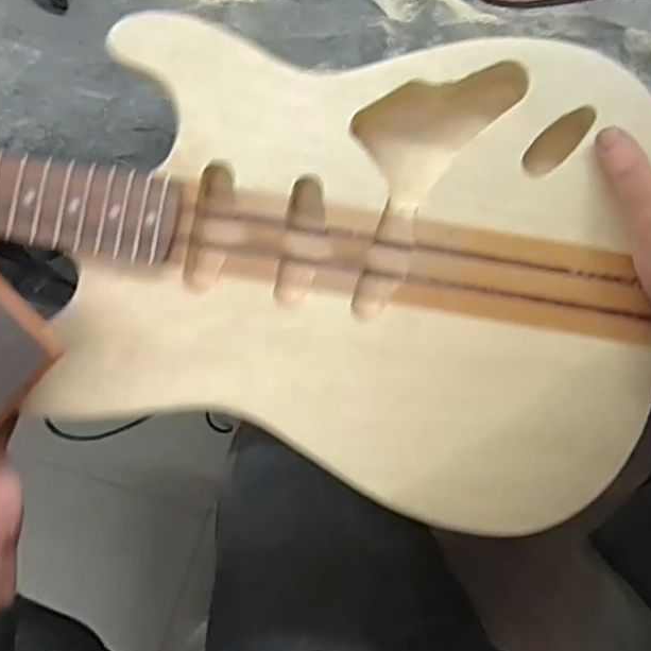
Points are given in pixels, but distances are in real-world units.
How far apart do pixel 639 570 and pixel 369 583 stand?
676mm

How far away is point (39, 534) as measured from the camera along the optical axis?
1.202 metres

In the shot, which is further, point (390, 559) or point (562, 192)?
point (390, 559)

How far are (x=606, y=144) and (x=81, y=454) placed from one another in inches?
46.74

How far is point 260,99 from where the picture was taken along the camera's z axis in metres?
0.376

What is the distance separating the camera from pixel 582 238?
1.195 ft

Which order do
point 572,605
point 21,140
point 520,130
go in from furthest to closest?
point 572,605 > point 21,140 > point 520,130

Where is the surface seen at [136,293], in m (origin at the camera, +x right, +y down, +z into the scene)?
(-0.123, -0.023, 0.395)

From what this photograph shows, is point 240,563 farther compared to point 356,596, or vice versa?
point 240,563

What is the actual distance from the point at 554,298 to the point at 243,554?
0.373 meters

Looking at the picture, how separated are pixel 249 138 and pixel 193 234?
7.5cm

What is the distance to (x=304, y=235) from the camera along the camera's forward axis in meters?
0.401

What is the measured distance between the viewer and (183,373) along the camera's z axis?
40.0 centimetres

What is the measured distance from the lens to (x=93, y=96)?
480 mm

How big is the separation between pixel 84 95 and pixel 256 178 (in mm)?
204

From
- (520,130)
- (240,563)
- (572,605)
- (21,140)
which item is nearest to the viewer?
(520,130)

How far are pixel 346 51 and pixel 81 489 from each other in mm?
1077

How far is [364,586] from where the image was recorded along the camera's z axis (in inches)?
19.69

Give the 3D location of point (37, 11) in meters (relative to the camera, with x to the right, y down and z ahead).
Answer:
(-0.255, -0.280, 0.512)

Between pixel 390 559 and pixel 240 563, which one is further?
pixel 240 563

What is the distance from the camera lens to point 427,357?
37.7 cm

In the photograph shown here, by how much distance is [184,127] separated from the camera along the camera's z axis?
38.6 centimetres

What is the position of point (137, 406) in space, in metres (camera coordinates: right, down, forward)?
(-0.123, 0.051, 0.408)
